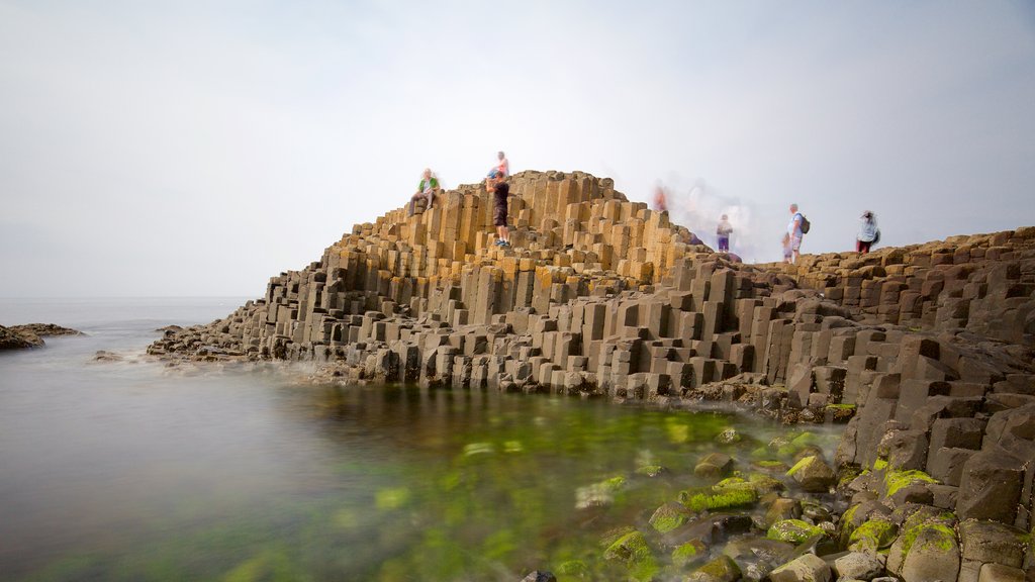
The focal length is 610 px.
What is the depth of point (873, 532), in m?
4.738
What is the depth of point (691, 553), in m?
5.090
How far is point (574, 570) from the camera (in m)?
5.039
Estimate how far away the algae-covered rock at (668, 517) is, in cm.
582.0
